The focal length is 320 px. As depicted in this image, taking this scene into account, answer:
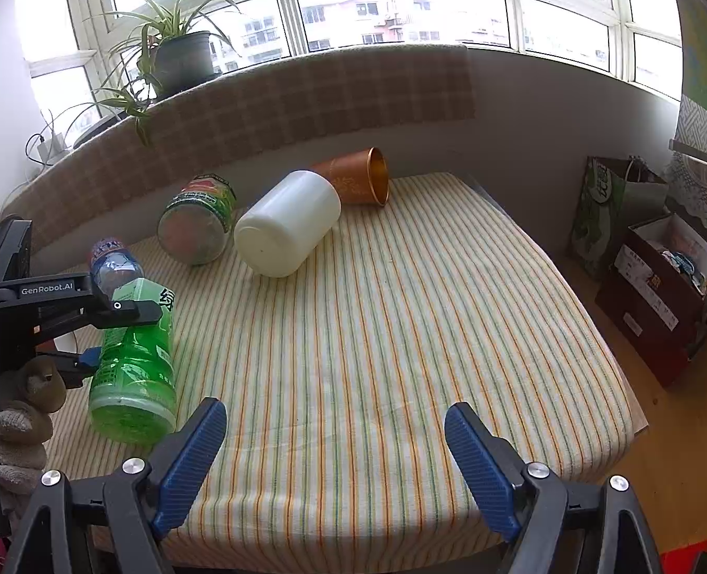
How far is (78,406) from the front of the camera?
209 mm

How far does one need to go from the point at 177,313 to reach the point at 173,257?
80mm

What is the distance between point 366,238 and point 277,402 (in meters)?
0.196

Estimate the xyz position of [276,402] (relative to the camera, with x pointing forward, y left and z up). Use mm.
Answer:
(206, 52, -79)

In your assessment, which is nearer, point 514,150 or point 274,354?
point 274,354

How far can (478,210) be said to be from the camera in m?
0.346

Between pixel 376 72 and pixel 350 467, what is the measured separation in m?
0.469

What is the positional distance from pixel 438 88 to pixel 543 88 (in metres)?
0.213

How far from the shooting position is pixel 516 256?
0.278 meters

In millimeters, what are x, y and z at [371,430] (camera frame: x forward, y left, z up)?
(185, -12, -88)

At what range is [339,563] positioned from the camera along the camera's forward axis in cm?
14.3

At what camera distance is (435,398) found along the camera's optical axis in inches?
7.62

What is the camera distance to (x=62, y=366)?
16.5 cm

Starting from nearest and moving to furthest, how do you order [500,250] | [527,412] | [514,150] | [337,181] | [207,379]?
[527,412], [207,379], [500,250], [337,181], [514,150]

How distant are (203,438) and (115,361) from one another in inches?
5.23

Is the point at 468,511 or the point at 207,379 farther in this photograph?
the point at 207,379

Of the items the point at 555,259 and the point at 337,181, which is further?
the point at 555,259

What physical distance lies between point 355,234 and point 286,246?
98mm

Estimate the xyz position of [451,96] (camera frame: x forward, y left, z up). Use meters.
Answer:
(0.411, -0.152, 0.293)

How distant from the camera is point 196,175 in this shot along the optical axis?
439 mm

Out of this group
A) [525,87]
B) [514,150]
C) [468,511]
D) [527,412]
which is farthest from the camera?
[514,150]

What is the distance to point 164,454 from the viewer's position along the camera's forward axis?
68 mm

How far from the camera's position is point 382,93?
0.407 meters
